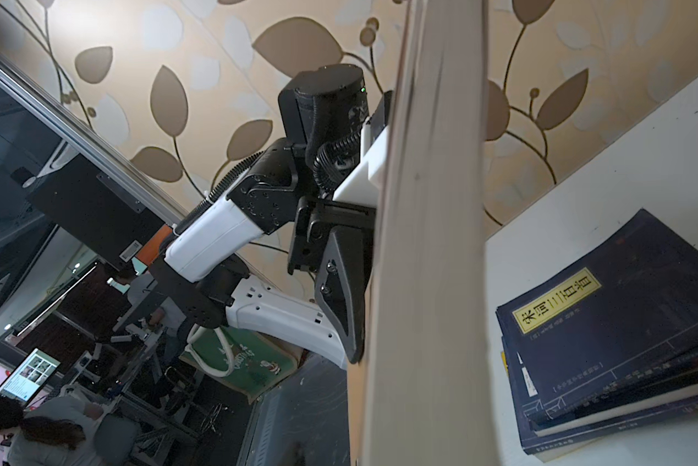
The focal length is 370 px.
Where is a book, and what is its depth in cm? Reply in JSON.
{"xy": [642, 297], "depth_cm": 34.4}
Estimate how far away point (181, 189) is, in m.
0.788
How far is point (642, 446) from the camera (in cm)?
34.3
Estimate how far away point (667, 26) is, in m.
0.615
